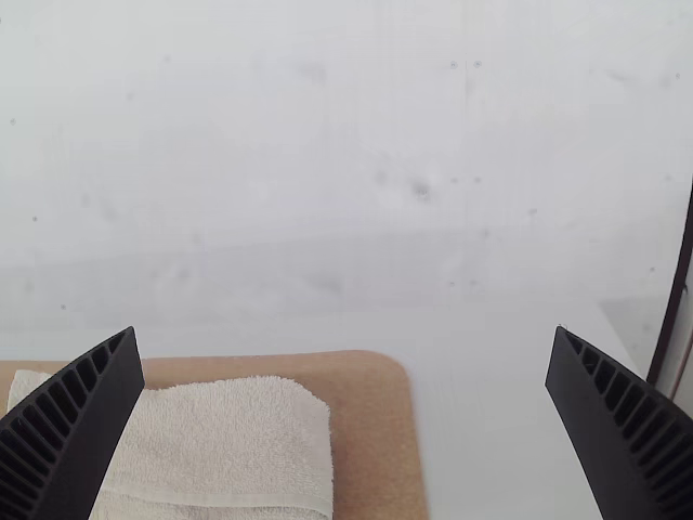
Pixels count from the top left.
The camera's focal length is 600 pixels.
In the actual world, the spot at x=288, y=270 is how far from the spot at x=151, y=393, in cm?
I'd say 44.8 cm.
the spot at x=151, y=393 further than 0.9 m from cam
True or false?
False.
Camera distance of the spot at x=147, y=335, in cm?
The depth is 48.3 cm.
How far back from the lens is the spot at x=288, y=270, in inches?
Approximately 31.4 in.
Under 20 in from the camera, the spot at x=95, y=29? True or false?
False.
